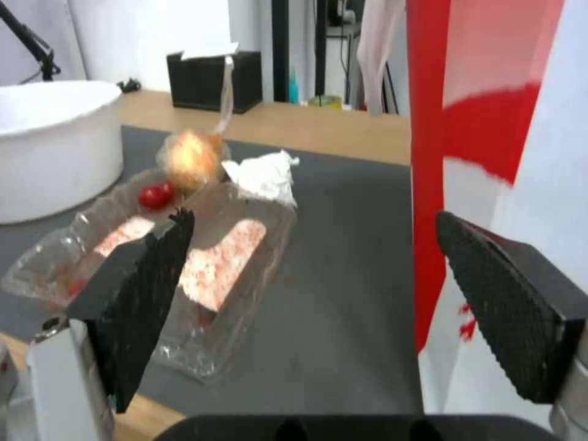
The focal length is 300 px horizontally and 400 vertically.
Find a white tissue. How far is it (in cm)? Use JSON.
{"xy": [264, 176], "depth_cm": 40.8}
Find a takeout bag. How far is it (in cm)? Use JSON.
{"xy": [499, 66], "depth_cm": 12.3}
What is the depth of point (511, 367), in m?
0.086
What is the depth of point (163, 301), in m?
0.104
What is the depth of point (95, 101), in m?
0.495
